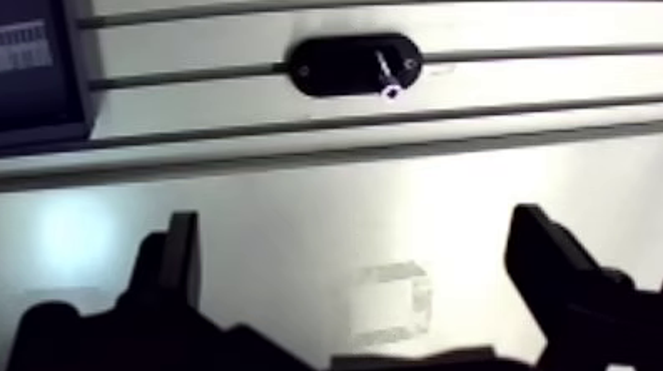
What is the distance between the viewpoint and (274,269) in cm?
56.8

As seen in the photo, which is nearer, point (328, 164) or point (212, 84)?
point (212, 84)

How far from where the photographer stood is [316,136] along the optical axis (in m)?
0.52

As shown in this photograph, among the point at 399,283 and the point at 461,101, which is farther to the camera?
the point at 399,283

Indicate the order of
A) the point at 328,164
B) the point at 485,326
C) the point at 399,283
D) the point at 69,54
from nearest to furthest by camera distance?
the point at 69,54, the point at 328,164, the point at 399,283, the point at 485,326

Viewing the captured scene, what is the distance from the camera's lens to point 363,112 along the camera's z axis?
0.52m

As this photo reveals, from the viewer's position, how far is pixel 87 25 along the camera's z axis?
0.45 metres

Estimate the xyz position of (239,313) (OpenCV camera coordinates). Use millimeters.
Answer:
(-84, 119, 585)

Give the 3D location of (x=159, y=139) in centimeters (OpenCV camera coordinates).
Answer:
(-13.8, -3.7, 50.2)

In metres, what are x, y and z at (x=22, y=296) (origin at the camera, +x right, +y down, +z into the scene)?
(-0.280, 0.106, 0.534)

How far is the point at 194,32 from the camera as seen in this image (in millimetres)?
462

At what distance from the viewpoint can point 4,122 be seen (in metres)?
0.45

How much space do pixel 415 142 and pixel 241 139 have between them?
0.15 metres

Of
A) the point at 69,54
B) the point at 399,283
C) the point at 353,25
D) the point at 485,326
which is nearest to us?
the point at 69,54

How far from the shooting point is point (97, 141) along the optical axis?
0.49 m

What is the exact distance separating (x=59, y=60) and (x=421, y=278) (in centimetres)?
37.6

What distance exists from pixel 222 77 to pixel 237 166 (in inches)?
2.95

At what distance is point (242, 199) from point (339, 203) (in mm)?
82

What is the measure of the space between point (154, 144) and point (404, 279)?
0.26 meters

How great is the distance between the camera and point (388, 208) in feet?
1.83

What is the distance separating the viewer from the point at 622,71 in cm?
54.0

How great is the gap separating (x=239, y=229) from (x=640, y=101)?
1.300 feet
